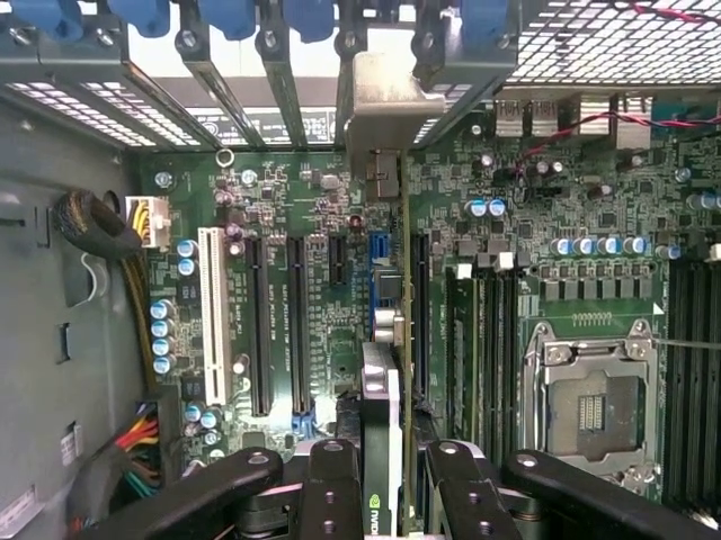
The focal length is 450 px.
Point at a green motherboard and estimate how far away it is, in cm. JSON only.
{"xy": [303, 293], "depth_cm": 22.6}
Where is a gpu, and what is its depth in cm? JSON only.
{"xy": [381, 449], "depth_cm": 12.8}
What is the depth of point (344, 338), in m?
0.230
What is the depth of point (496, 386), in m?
0.235
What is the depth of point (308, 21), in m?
0.105
